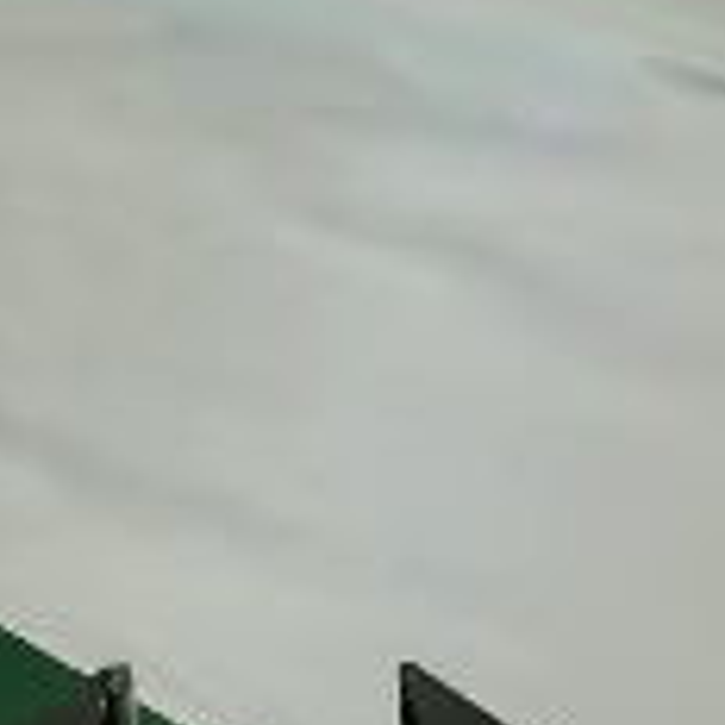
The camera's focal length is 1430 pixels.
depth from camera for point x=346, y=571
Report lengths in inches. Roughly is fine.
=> It's about 14 inches away.
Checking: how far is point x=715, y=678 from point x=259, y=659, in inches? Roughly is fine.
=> I get 4 inches.
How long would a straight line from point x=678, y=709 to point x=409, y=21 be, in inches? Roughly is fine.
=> Somewhere around 6 inches.
